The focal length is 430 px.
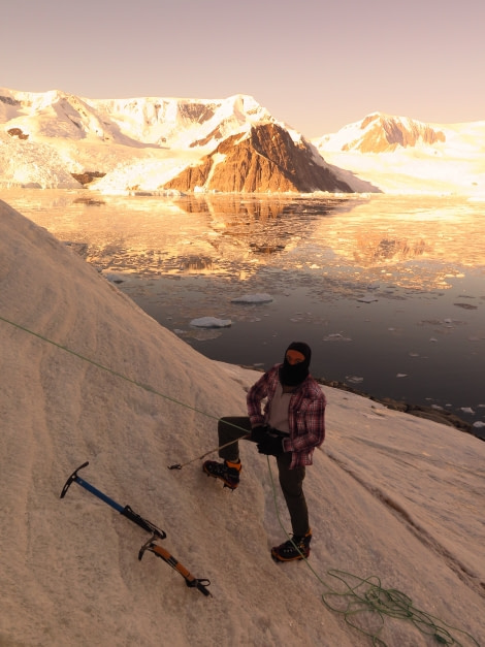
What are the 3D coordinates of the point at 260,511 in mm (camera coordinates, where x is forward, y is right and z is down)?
(3039, 128, 1329)

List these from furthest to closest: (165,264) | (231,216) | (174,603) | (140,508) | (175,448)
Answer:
1. (231,216)
2. (165,264)
3. (175,448)
4. (140,508)
5. (174,603)

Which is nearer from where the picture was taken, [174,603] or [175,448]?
[174,603]

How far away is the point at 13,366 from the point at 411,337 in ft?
32.3

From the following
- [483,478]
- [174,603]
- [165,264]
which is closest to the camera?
[174,603]

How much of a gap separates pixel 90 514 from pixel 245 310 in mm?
10823

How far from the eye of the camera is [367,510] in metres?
3.67

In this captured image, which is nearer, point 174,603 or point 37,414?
point 174,603

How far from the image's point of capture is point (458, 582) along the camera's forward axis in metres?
3.30

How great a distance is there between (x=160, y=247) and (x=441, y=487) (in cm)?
2000

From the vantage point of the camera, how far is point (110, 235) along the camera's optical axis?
25875 millimetres

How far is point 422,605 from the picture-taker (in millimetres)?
2936

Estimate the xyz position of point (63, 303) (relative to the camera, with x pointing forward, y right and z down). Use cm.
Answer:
(405, -169, -19)

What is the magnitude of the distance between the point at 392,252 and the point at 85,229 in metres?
18.9

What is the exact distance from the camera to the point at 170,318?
39.8 ft

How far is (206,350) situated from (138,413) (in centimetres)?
681

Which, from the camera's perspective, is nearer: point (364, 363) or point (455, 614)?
point (455, 614)

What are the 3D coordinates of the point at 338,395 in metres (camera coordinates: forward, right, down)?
(7.80, 1.75, 1.31)

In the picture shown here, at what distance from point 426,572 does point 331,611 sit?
3.40 feet

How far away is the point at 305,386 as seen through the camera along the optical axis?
9.12ft

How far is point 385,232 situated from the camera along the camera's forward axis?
2872 cm

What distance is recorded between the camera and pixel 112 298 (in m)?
5.26

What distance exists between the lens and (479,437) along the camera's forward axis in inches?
275
